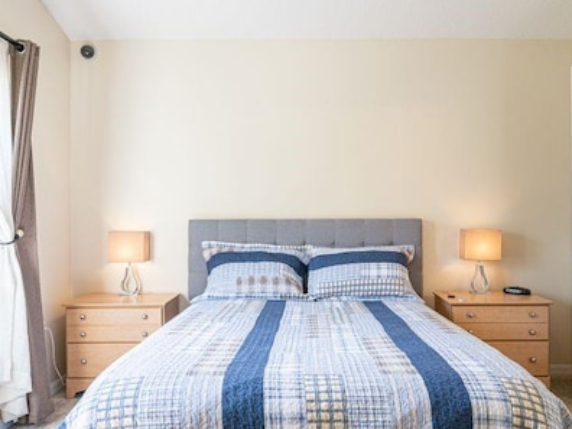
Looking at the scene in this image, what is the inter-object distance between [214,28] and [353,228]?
1724 millimetres

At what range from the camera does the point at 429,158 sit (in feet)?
10.5

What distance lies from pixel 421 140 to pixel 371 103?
0.46m

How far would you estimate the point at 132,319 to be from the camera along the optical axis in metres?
2.92

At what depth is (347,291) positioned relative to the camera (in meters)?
2.72

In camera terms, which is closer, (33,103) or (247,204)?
(33,103)

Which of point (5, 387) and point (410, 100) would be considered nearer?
point (5, 387)

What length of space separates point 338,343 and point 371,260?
1172mm

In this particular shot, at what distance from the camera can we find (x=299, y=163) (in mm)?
3292

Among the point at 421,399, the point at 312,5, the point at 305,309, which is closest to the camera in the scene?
the point at 421,399

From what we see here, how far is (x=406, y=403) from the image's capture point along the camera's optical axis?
1.23 meters

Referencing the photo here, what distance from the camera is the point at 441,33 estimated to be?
3.14 meters

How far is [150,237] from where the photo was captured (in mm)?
3370

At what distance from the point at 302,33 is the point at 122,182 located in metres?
1.70

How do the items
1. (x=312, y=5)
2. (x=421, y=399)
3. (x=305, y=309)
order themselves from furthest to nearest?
(x=312, y=5)
(x=305, y=309)
(x=421, y=399)

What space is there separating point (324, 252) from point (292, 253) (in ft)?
0.71

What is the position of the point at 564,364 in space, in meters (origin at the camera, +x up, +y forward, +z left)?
(-1.11, 3.09, -2.06)

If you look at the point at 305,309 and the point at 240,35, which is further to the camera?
the point at 240,35

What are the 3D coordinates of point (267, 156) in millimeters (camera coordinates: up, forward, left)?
(425, 3309, 119)

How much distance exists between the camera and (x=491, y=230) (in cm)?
300

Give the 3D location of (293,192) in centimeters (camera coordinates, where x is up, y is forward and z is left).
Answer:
(16, 329, -7)

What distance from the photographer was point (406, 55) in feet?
10.6

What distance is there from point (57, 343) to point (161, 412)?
225 centimetres
